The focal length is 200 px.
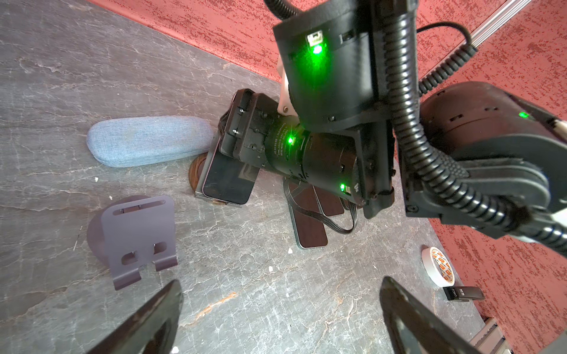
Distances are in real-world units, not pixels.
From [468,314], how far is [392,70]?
738mm

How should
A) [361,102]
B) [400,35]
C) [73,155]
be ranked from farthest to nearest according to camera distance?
[73,155] > [361,102] > [400,35]

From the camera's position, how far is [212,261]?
0.897 ft

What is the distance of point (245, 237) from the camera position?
12.40 inches

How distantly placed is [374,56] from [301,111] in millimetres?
44

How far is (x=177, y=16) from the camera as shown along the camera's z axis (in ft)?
1.50

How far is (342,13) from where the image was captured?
86 mm

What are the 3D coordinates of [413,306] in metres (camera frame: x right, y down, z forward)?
(0.049, 0.045, 0.073)

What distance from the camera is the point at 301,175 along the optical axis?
0.574 ft

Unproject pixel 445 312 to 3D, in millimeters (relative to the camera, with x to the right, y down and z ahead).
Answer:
(400, 312, 484)

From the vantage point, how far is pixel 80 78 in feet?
0.99

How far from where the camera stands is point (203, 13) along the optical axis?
46.4cm

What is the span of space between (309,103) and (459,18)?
32.70 inches

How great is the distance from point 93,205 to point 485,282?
955mm

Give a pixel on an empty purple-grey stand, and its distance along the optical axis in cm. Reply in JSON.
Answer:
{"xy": [138, 236], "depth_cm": 20.0}

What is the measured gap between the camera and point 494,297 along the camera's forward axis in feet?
1.92

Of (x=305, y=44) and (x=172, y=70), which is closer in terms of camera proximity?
(x=305, y=44)

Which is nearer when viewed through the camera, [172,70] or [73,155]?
[73,155]
